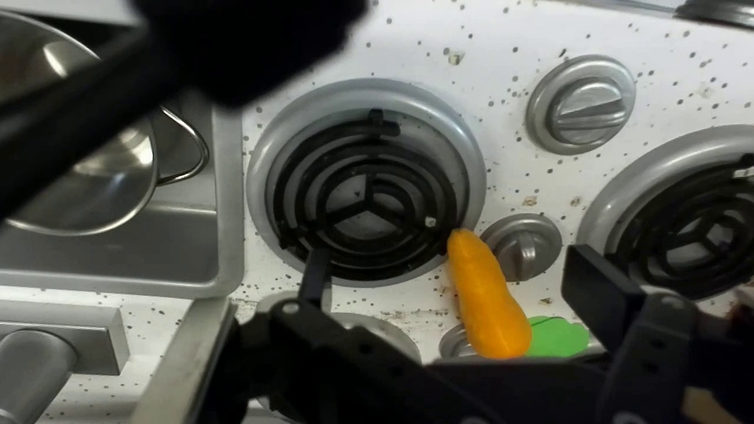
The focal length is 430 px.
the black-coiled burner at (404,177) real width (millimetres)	98
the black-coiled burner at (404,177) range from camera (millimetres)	225
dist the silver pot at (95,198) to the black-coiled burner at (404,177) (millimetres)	189
